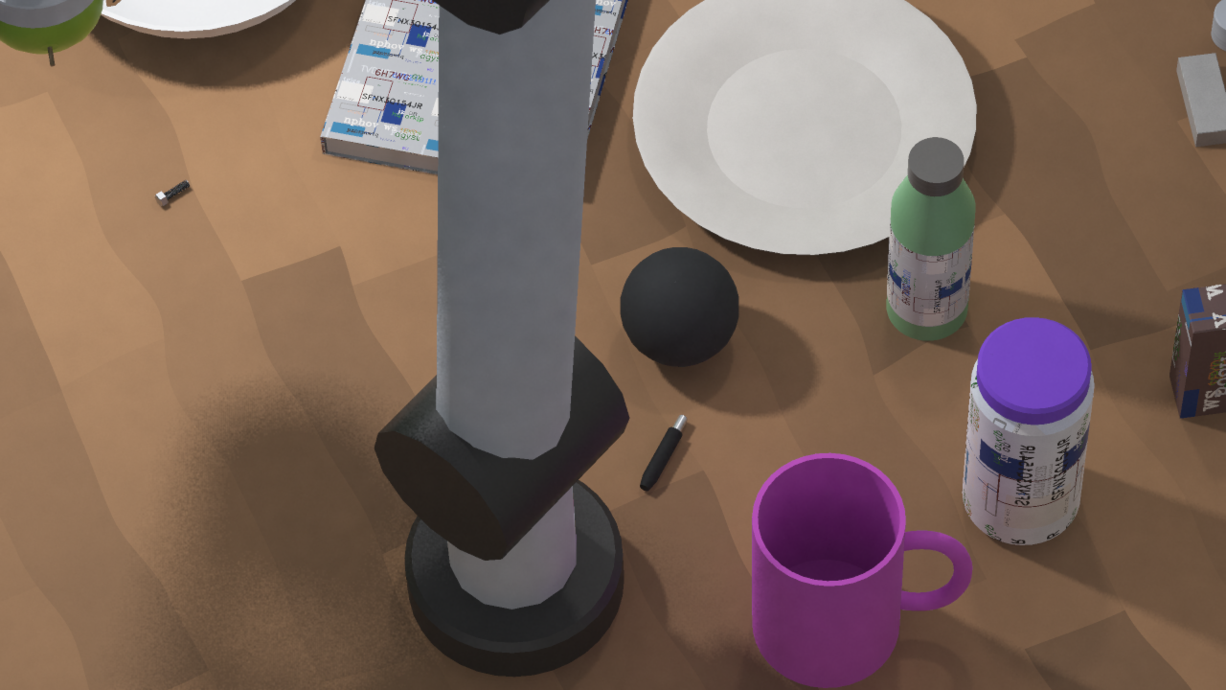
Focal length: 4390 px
Q: So how far away from us is the block at pixel (1203, 98) in this picture in m? Digits only.
A: 2.53
Q: the depth at the bottle at pixel (931, 243) in m? Digits only.
A: 2.38
Q: distance from camera to the plug at pixel (663, 453) in m? Digits only.
A: 2.42
Q: Measure the straight-line distance from the block at pixel (1203, 98) to the bottle at pixel (931, 243). Give it in m. Digits only.
A: 0.24
Q: Say how far the jar at pixel (1028, 431) is from the plug at pixel (663, 453). Give it in m. Digits only.
A: 0.23
